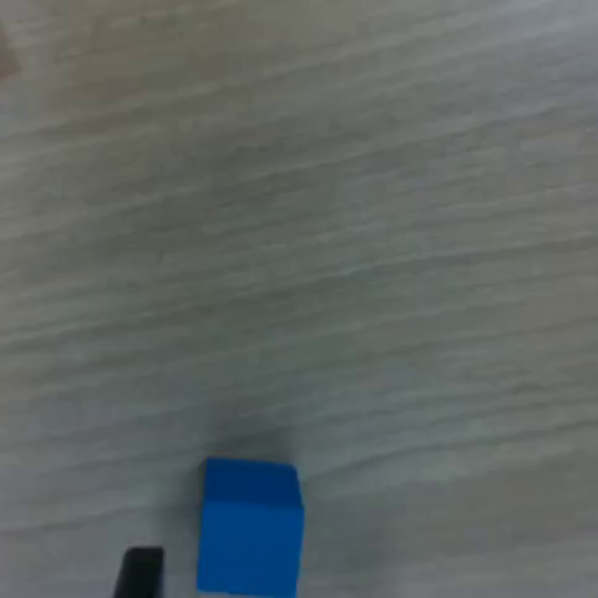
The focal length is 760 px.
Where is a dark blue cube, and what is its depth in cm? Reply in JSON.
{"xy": [253, 507], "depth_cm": 18.9}
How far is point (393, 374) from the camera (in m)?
0.209
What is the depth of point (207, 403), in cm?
21.1
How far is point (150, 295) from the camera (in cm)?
20.4
